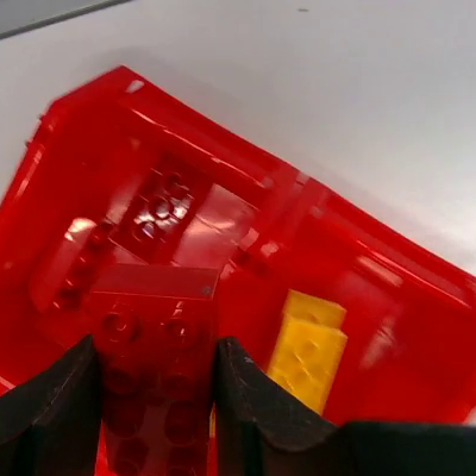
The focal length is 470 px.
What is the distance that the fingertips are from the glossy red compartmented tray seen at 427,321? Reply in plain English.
The gap from the gripper tips to the glossy red compartmented tray seen at 427,321 is around 19.1 cm.

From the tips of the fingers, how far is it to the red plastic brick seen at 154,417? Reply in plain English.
The red plastic brick seen at 154,417 sits 2.5 cm from the gripper's fingertips.

